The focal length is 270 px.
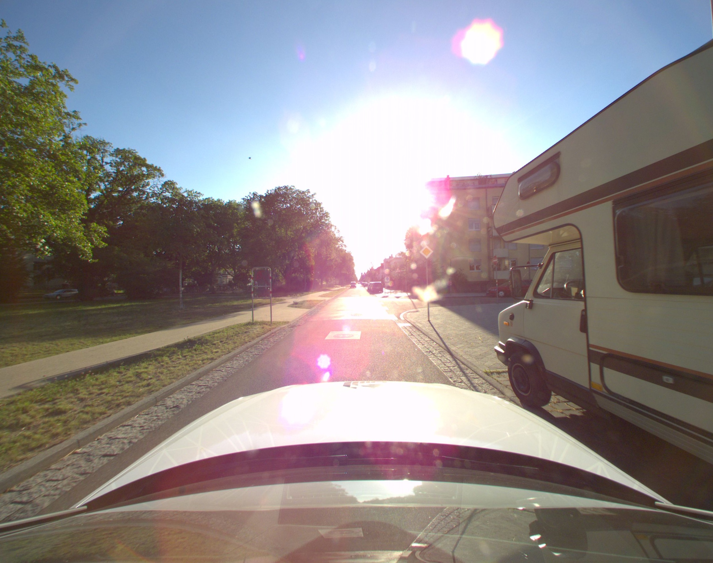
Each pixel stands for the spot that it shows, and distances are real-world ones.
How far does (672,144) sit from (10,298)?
39405 mm

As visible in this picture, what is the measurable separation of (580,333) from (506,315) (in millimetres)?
1377

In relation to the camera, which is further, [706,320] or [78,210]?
[78,210]

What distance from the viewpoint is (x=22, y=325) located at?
907 centimetres

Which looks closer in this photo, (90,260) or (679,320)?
(679,320)

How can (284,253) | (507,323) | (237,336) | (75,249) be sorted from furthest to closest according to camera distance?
(284,253)
(75,249)
(237,336)
(507,323)

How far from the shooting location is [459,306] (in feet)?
51.9

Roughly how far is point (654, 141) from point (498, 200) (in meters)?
1.78

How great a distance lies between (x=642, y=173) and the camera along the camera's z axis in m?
1.71

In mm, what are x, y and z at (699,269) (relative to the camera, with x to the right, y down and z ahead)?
(2313, -72, 1825)

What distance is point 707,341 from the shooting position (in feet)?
4.71

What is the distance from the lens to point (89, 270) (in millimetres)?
23056

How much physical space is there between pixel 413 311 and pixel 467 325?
5212 mm

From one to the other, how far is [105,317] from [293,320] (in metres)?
7.42

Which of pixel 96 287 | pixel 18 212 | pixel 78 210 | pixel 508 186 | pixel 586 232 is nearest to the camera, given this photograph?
pixel 586 232

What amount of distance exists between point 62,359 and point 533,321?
332 inches

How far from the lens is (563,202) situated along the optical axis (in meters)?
2.39

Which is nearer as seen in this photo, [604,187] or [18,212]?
[604,187]

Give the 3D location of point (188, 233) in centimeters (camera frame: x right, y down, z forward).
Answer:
(-977, -258, 1505)

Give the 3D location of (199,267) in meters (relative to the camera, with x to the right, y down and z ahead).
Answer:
(-30.80, -2.25, 50.61)

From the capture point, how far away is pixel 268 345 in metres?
7.11

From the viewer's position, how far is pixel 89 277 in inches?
912

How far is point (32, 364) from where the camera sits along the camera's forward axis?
200 inches
